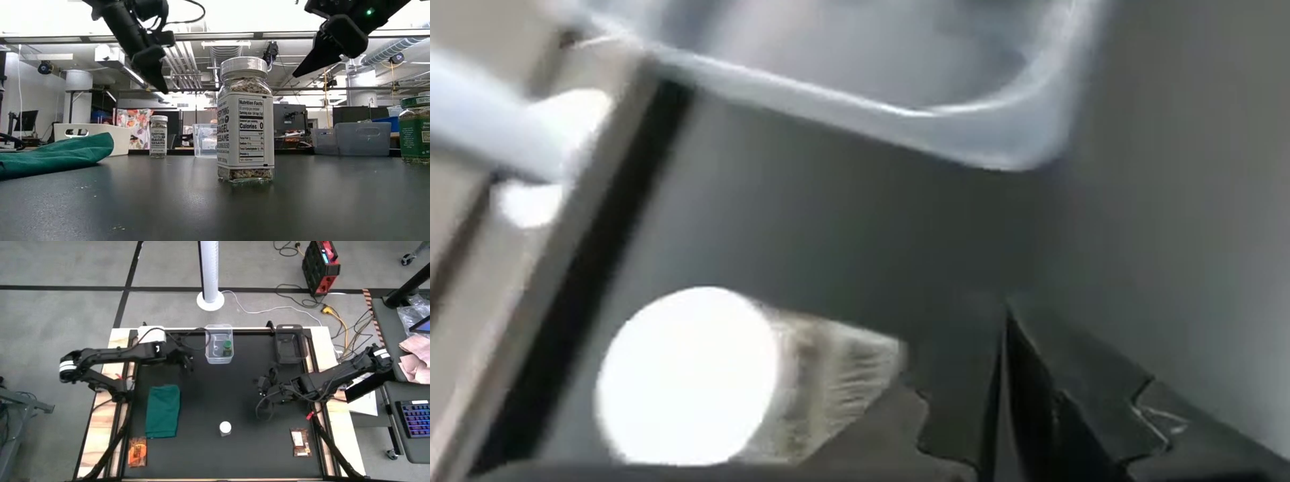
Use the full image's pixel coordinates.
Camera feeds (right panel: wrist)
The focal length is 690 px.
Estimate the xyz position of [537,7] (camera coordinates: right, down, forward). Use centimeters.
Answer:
(-75.3, -55.3, 167.6)

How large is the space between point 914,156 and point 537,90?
154.9 centimetres

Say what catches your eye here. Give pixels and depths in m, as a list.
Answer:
- white-lidded jar (731, 374): 0.172 m

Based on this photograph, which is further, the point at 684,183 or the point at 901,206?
the point at 684,183

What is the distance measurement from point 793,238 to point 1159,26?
17.4 centimetres

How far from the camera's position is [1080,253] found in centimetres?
25.2

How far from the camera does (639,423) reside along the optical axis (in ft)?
0.578

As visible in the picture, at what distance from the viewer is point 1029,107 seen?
0.683ft

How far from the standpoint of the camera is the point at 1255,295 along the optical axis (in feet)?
0.741

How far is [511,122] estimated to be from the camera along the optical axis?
1.342 m

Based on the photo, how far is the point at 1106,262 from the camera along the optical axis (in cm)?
24.8

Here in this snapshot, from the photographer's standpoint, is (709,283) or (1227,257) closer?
(1227,257)

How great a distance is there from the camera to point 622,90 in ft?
1.068

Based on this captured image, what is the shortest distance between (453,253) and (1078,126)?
1619mm

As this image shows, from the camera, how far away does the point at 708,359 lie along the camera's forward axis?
0.174 m

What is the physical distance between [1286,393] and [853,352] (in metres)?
0.144

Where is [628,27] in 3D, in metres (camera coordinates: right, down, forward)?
(-0.089, -0.083, 0.275)

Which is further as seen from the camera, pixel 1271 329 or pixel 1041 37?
pixel 1041 37
